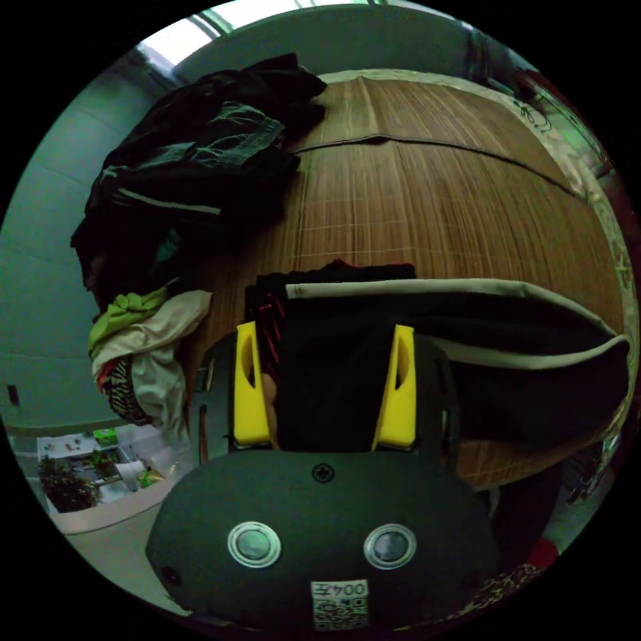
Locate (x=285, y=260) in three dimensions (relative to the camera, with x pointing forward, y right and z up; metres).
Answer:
(0.415, -0.086, 0.153)

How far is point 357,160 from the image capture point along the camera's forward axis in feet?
1.276

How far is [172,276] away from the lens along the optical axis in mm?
446

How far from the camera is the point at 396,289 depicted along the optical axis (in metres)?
0.306

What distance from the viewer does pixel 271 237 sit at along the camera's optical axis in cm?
43.2

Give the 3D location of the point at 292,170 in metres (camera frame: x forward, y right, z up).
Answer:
(0.406, -0.084, 0.425)

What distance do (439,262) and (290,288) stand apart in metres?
0.302

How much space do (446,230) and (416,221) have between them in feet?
0.224

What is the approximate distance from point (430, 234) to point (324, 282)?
25.0 centimetres

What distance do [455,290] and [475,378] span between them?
0.161 meters

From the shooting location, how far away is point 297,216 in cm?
41.8

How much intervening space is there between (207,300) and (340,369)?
39.6cm

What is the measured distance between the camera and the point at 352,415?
303 millimetres

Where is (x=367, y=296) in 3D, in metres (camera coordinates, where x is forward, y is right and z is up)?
(0.319, 0.078, 0.053)

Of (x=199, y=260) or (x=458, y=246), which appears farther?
(x=199, y=260)

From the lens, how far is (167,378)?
0.414 m

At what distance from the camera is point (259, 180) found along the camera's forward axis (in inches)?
13.77

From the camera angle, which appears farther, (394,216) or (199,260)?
(199,260)

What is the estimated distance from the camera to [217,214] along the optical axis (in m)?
0.350

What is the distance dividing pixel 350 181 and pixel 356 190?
36mm
